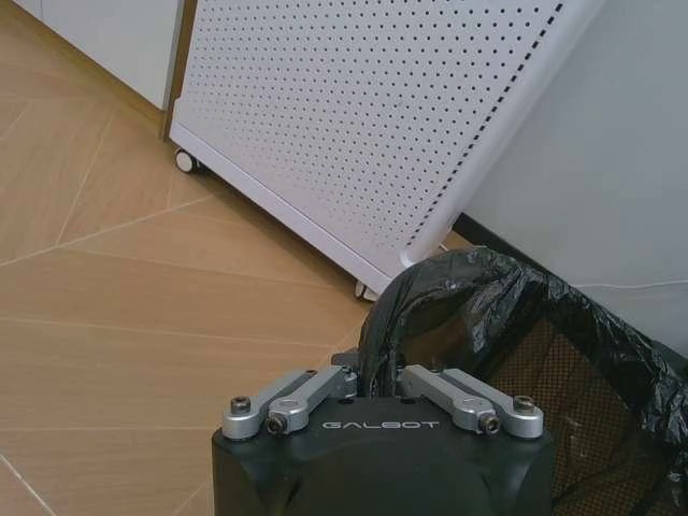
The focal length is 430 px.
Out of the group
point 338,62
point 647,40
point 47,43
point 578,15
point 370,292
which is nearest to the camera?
point 578,15

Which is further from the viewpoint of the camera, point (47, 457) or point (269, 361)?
point (269, 361)

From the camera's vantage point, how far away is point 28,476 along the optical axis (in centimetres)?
41.0

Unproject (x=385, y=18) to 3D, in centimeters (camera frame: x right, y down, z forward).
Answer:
(5.3, -32.8, 56.6)

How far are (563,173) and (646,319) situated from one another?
1.351ft

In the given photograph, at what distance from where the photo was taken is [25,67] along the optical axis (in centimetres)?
93.3

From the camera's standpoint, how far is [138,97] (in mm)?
959

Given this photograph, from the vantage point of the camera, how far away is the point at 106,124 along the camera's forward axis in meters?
0.90

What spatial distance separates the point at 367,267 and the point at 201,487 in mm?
412

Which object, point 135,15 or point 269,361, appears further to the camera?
point 135,15

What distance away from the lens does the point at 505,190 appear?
1.08 m

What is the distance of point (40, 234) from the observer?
62.0 centimetres

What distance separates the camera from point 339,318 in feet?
2.45

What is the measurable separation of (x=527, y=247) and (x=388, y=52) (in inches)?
28.24

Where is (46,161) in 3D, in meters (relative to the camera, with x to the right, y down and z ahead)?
(-0.524, -0.179, 0.740)

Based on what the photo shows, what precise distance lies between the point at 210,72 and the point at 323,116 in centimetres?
24.0

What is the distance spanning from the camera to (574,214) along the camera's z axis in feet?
3.35
